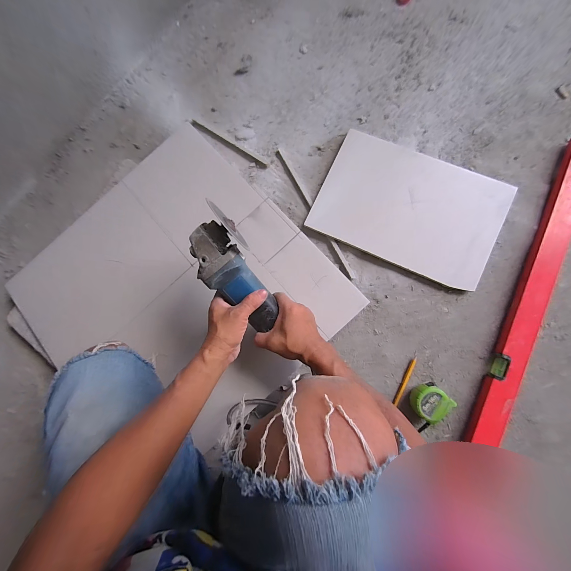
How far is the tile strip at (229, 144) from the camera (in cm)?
62.1
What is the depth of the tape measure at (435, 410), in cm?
49.4
